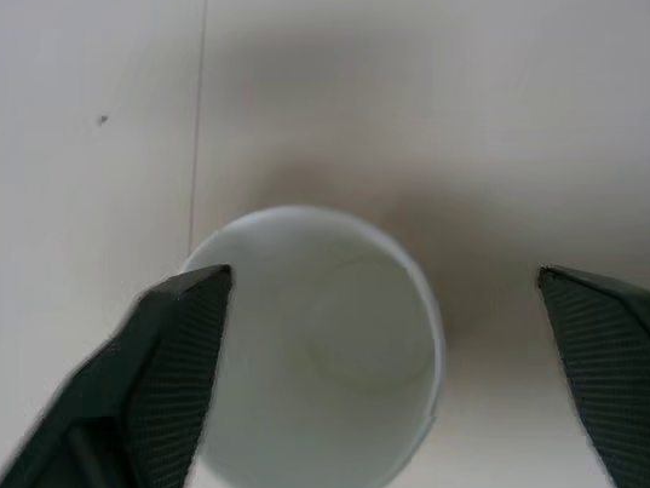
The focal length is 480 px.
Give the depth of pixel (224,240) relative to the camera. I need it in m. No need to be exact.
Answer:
roughly 0.12 m
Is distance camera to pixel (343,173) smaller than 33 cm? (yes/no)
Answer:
yes
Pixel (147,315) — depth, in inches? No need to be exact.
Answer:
roughly 3 in
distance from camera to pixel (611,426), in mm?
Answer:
roughly 76 mm
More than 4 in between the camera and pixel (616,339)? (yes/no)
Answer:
no
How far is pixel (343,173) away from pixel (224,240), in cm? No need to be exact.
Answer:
roughly 10 cm
